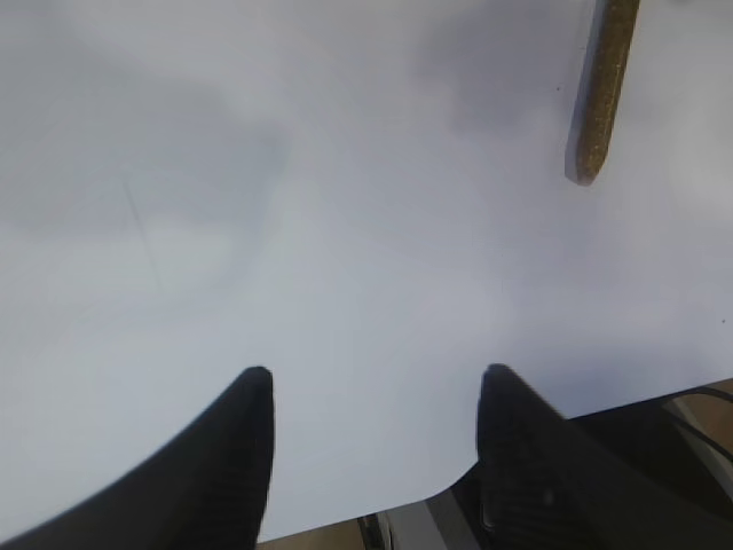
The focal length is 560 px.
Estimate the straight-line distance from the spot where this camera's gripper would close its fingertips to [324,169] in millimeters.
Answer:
164

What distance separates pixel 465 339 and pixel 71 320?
191mm

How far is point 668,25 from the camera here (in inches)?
10.68

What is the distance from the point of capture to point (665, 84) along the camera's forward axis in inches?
10.87

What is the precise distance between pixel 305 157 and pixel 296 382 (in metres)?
0.11

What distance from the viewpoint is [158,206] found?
0.26 meters

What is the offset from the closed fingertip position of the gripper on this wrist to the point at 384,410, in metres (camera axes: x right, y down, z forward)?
(0.007, 0.048, 0.170)

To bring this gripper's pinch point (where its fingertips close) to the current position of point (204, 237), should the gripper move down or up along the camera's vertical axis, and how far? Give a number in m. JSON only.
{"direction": "up", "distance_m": 0.040}

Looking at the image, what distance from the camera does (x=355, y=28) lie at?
25.7 centimetres

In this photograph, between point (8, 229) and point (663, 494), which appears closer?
point (663, 494)

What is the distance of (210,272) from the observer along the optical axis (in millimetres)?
269

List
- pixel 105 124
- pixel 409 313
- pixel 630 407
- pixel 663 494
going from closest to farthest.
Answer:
pixel 663 494 < pixel 105 124 < pixel 409 313 < pixel 630 407

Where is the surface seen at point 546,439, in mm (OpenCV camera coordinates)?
(28, 28, 88)

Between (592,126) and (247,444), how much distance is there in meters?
0.23

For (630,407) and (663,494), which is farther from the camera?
(630,407)

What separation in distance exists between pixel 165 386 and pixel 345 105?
16.1cm

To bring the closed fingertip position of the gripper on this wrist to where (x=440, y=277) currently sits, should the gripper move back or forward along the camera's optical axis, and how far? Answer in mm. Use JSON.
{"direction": "forward", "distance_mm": 161}

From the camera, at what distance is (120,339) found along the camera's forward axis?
27.0 cm

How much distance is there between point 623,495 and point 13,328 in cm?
27.4

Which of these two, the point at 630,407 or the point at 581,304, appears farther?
the point at 630,407

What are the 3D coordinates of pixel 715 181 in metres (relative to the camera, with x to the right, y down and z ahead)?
(0.176, -0.038, 0.288)

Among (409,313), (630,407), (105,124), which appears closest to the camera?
(105,124)

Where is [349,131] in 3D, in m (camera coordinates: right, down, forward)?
(-0.008, -0.059, 0.264)

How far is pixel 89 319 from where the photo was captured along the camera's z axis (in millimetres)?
267

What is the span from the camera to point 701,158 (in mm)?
285

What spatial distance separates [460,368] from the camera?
292 mm

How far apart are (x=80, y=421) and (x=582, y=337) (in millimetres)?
254
